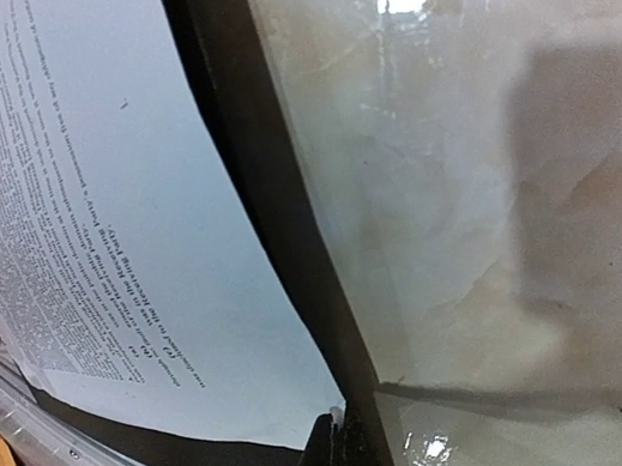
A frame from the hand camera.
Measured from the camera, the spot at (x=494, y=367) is 8.7 cm away.
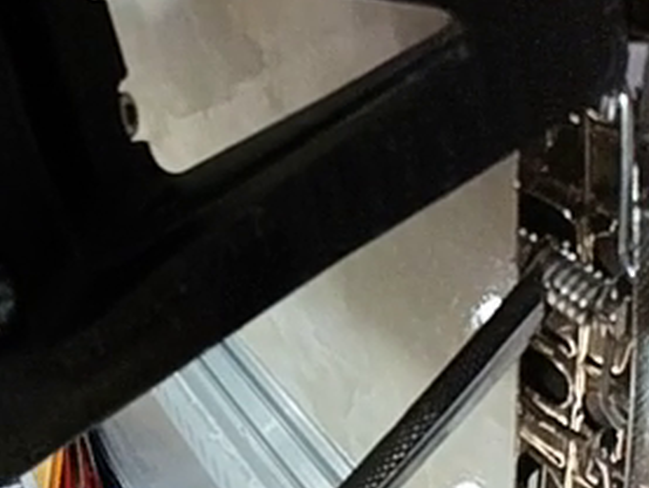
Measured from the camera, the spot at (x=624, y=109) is 7.8 cm away.
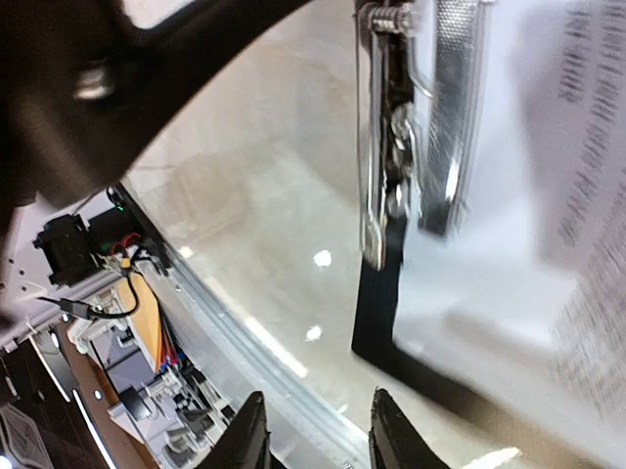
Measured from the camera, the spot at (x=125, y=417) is 294.9 cm away.
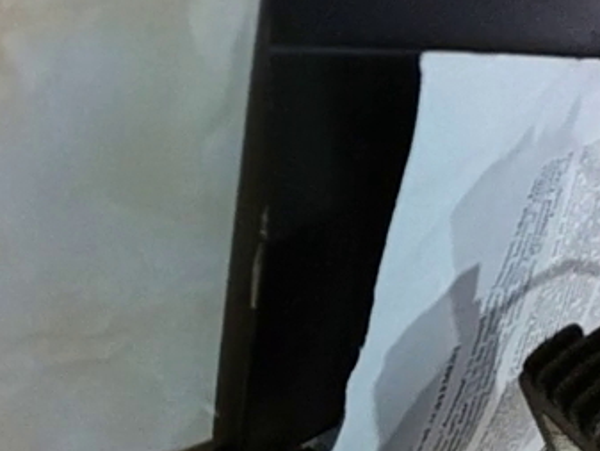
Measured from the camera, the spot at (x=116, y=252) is 6.3 cm away.
